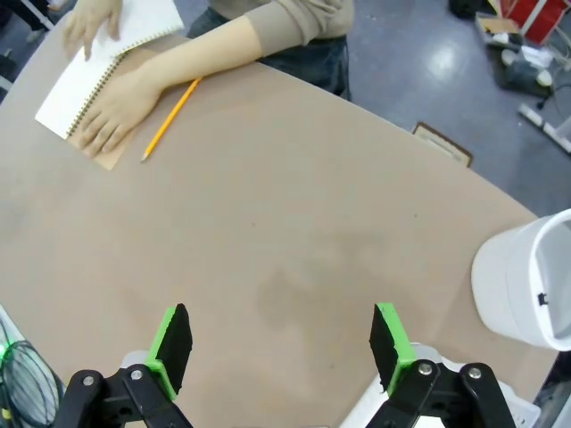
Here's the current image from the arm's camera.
(1) Which is at less depth: the white cylindrical bin at (x=527, y=280) or the orange pencil at (x=171, y=117)?
Solution: The white cylindrical bin.
(2) Need depth of the spot at (x=247, y=214) from the camera. Round it.
Solution: 40cm.
(3) depth of the spot at (x=55, y=402)
Round it.
Solution: 53cm.
